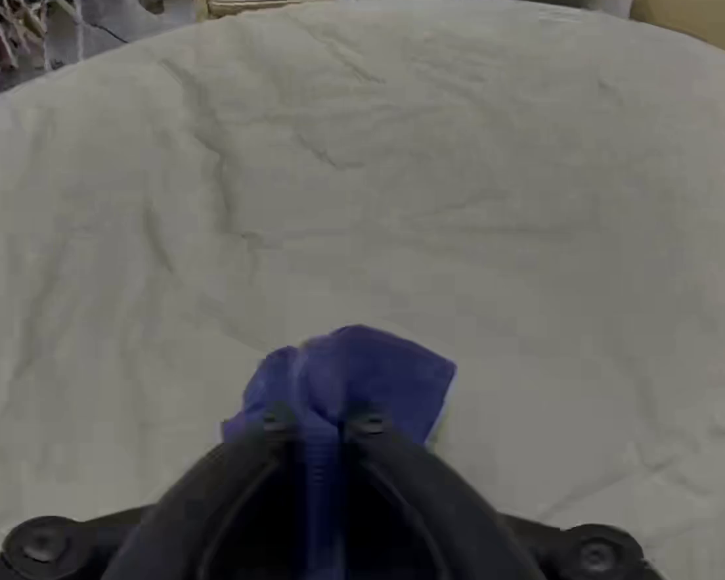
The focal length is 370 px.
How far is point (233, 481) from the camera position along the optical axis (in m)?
0.074

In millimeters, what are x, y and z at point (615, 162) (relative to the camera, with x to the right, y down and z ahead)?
(170, -77, 203)

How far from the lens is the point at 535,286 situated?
162 mm

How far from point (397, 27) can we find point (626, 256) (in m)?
0.302

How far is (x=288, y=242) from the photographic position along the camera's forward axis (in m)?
0.178

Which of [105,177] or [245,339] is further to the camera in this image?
[105,177]

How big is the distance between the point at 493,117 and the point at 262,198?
0.536ft

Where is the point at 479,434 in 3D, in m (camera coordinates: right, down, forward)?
(0.044, 0.055, 0.132)

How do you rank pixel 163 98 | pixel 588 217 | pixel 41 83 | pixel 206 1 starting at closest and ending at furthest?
pixel 588 217 < pixel 163 98 < pixel 41 83 < pixel 206 1

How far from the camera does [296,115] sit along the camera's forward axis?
9.16 inches

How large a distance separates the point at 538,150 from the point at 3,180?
44.1 centimetres

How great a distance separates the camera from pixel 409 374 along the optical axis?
0.116m

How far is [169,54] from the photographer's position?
12.45 inches

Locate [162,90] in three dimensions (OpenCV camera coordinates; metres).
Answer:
(-0.179, -0.175, 0.269)

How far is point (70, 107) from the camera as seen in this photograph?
279 mm

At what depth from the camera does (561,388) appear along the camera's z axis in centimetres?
13.8

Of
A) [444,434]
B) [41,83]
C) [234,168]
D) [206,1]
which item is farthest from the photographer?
[206,1]

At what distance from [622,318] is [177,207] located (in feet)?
0.791

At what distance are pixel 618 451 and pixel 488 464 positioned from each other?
0.188ft

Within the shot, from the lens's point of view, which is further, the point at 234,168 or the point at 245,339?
the point at 234,168

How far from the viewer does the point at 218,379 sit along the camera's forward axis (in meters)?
0.144

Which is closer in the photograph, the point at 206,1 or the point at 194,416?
the point at 194,416

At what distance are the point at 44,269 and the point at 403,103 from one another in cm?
26.2
